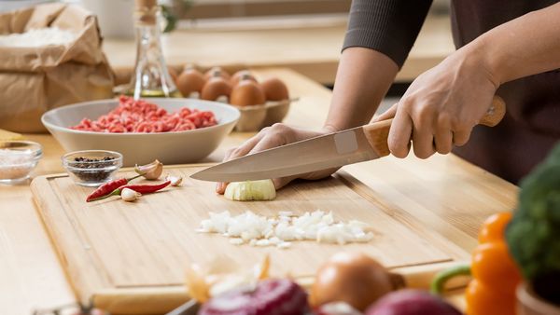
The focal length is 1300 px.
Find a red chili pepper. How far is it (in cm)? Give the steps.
Pixel: (136, 189)
Edges: (88, 200), (170, 183)
Size in pixels = sqrt((170 - 88)^2 + (200 - 183)^2) = 84 px
Actual size: about 9.2 cm
Depth = focal length * actual size / size in pixels = 1300 * 9.2 / 84 = 142.4 cm
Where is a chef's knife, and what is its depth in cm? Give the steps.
Pixel: (319, 152)
Edges: (193, 177), (504, 110)
Size in pixels = sqrt((504 - 193)^2 + (177 - 110)^2) = 318 px
Actual size: about 34.3 cm
Depth = focal length * actual size / size in pixels = 1300 * 34.3 / 318 = 140.2 cm
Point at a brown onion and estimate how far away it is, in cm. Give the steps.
Pixel: (353, 280)
Edges: (313, 284), (401, 277)
Size in pixels = sqrt((401 - 313)^2 + (284 - 277)^2) = 88 px
Actual size: about 6.9 cm
Depth = focal length * actual size / size in pixels = 1300 * 6.9 / 88 = 101.9 cm
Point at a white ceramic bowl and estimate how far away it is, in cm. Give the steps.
Pixel: (142, 141)
Edges: (43, 124), (228, 133)
Size in pixels = sqrt((228 - 43)^2 + (133 - 124)^2) = 185 px
Actual size: about 22.4 cm
Depth = focal length * actual size / size in pixels = 1300 * 22.4 / 185 = 157.4 cm
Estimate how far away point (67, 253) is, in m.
1.233
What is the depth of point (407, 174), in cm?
157.0
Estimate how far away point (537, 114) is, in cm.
155.4
